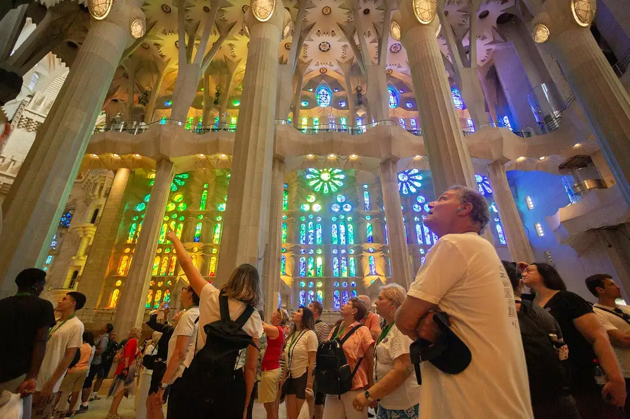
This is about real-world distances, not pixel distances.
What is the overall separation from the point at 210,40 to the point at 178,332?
20.4 meters

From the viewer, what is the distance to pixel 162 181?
1398 centimetres

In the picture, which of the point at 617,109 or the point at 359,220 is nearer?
the point at 617,109

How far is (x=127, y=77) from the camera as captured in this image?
66.1 feet

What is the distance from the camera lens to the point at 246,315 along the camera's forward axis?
211 cm

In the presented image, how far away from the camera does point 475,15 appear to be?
1606 cm

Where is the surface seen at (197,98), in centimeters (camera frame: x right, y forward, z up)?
(-810, 2188, 768)

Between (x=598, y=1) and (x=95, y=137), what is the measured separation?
2370cm

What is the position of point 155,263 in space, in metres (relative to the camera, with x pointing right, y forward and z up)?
(-8.83, 17.50, -3.01)

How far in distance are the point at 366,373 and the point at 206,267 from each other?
15.6 meters

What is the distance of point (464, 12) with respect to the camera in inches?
692

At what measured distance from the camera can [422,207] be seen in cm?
1964

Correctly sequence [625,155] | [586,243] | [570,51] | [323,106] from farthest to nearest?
[323,106] > [586,243] > [570,51] > [625,155]

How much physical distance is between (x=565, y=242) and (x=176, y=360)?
54.6 feet

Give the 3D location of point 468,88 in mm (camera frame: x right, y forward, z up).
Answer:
(7335, 15117, 5806)

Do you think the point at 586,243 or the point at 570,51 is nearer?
the point at 570,51

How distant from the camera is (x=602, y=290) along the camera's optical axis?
2869 mm

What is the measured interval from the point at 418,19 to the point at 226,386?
448 inches

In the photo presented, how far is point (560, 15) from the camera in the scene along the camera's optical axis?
413 inches

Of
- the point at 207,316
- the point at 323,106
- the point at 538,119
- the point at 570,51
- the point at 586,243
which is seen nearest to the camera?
the point at 207,316

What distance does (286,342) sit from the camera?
4.80 m

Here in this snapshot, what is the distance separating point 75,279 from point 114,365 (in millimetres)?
11515
